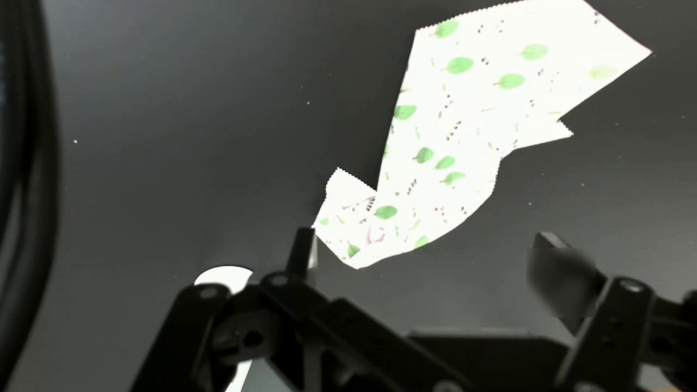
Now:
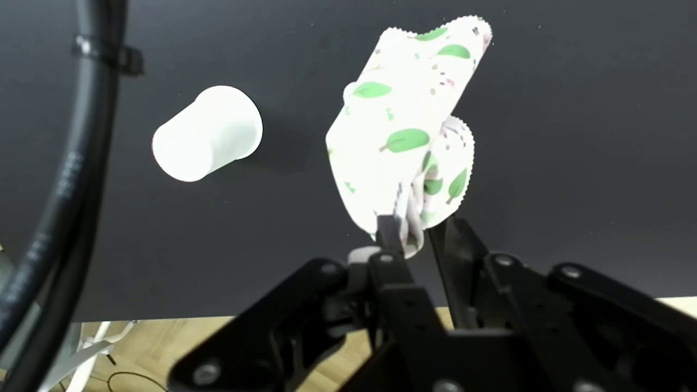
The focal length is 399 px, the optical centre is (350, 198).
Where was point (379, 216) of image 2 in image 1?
moved
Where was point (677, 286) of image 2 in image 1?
out of view
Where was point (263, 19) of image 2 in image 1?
[262, 204]
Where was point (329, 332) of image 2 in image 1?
on the gripper
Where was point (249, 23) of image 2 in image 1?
[246, 209]
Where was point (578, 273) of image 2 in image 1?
on the gripper
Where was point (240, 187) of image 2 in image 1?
hidden
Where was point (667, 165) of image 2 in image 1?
out of view
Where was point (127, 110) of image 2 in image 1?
[118, 296]
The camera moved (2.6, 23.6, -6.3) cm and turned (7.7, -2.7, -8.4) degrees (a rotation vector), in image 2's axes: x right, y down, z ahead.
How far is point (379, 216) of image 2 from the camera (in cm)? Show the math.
In image 1: it moved, so can't triangulate
Depth by eye ≈ 16.2 cm
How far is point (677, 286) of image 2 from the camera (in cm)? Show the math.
In image 1: out of view, so can't triangulate
Depth by eye ≈ 50.6 cm
